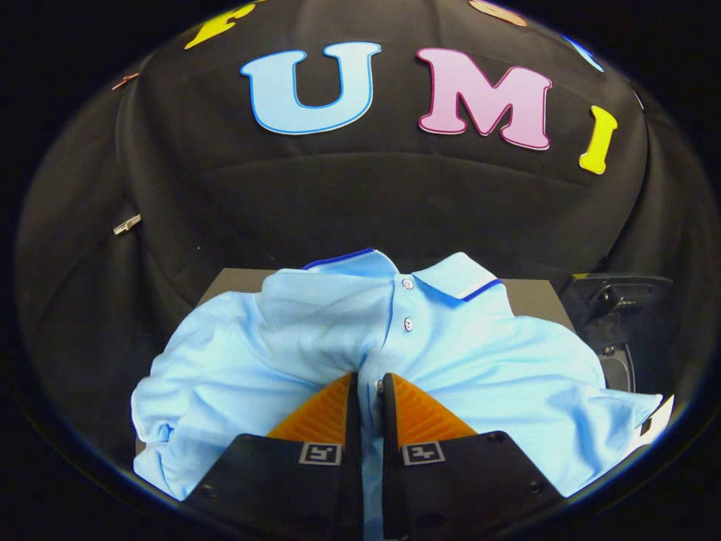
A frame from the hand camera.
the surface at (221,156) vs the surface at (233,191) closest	the surface at (221,156)
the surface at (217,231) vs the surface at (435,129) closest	the surface at (435,129)
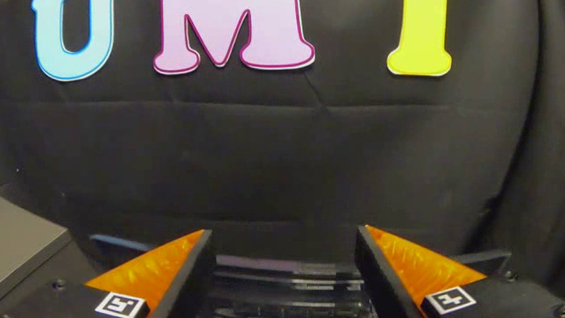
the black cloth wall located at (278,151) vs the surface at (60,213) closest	the black cloth wall located at (278,151)
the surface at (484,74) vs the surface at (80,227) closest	the surface at (484,74)
